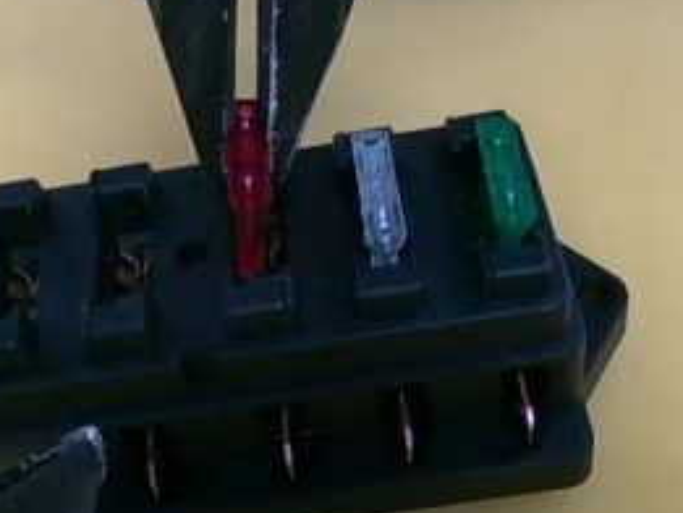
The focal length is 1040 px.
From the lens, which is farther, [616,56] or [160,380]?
[616,56]

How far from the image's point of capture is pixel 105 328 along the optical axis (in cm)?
11.8

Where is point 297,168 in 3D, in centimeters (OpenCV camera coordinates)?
(-0.6, -1.1, 13.7)

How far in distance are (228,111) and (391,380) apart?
0.04m

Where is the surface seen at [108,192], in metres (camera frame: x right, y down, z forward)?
(-0.029, -0.008, 0.132)

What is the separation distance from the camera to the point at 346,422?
128mm

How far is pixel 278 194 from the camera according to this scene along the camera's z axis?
0.13 m

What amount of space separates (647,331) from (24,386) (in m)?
0.09

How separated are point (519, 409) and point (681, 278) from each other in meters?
0.04

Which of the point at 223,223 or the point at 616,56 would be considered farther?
the point at 616,56

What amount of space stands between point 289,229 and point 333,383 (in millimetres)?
21

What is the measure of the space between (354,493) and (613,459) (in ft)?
0.12

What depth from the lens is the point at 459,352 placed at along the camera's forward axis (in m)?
0.12

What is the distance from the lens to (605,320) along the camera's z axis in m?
0.14

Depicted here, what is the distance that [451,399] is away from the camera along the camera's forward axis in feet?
0.41

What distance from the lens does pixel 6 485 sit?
0.08 meters

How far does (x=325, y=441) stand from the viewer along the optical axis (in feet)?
0.43

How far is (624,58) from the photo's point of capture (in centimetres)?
18.9

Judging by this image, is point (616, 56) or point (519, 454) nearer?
point (519, 454)

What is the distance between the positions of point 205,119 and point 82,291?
27 millimetres

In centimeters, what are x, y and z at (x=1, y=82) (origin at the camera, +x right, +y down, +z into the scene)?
(-6.5, -3.3, 20.3)
